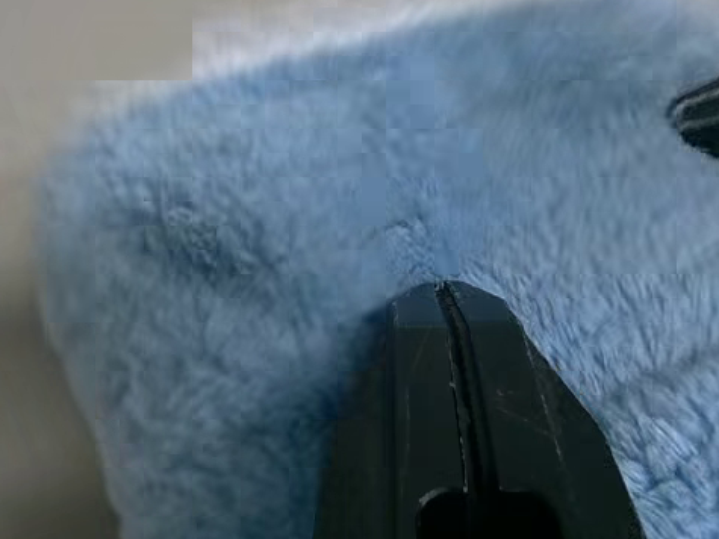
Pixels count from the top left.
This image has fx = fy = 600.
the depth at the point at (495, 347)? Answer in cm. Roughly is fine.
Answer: 7 centimeters.
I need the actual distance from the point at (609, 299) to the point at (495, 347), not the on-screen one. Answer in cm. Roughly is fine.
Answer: 4 centimeters.
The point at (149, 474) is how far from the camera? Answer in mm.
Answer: 84 millimeters.
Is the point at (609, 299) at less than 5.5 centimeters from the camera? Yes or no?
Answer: No.
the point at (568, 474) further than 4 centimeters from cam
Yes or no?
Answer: Yes.
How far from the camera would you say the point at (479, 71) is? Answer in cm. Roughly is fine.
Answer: 12 centimeters.
